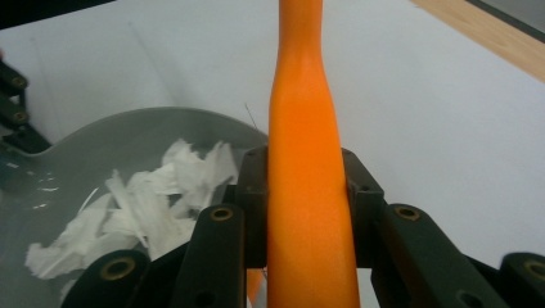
depth of the long orange plastic handle near (309, 159) (millimeters) = 86
depth of the spot at (289, 294) (millimeters) = 67
depth of the spot at (156, 128) (millimeters) = 194
depth of the spot at (307, 96) (millimeters) = 100
depth of the spot at (378, 229) (millimeters) = 73
depth of the spot at (540, 137) (millimeters) = 229
